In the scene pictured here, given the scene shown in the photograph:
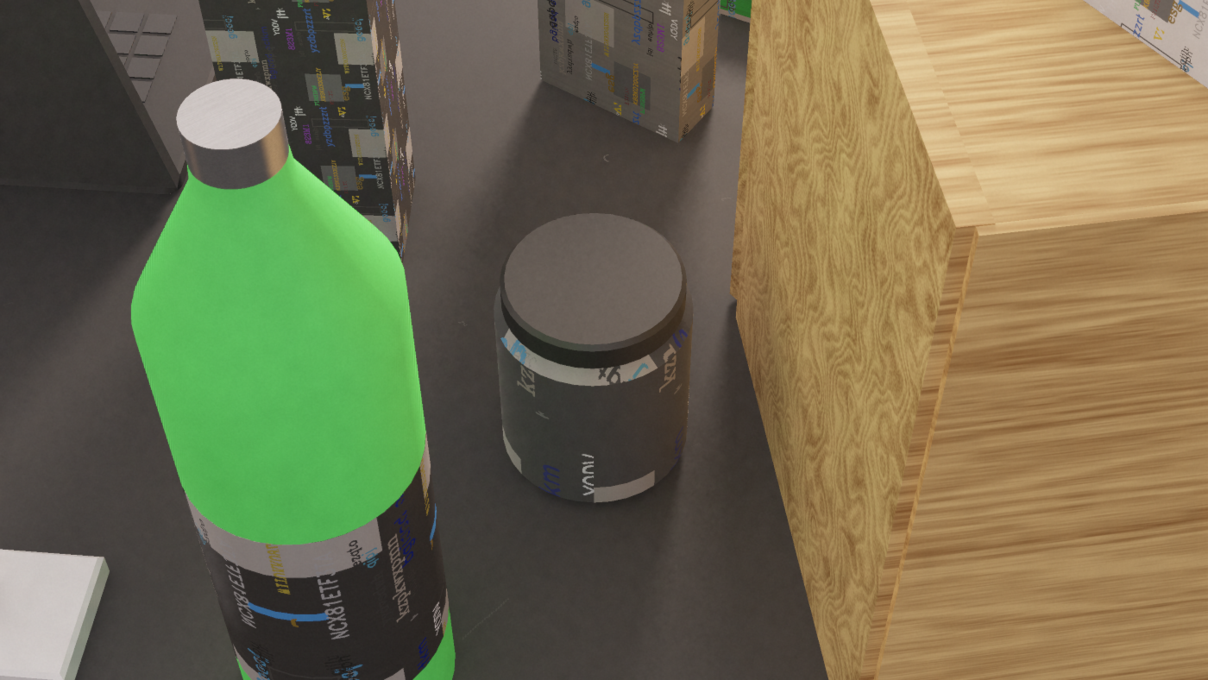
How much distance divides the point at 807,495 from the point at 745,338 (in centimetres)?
12.9

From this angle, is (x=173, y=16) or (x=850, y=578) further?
(x=173, y=16)

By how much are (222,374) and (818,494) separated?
277mm

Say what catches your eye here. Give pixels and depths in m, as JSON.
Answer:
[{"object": "jar", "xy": [594, 356], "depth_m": 0.718}]

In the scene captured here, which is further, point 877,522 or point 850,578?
point 850,578

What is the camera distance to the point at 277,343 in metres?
0.53

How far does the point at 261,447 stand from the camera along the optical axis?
0.56m

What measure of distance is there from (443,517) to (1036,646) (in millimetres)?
269

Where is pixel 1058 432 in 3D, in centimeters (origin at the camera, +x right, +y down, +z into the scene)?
(14.5, 3.0, 56.5)

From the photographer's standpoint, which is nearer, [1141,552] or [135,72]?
[1141,552]

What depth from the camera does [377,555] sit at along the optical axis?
0.62m

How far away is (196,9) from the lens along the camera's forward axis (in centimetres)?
100.6

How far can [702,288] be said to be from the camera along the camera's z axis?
0.88m

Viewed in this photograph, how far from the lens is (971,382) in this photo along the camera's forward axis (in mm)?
538

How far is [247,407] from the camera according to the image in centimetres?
54.1

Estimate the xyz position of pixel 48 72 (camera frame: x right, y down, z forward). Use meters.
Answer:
(-0.258, -0.124, 0.820)

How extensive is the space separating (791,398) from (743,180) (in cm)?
11.7

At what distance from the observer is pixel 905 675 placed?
673 millimetres
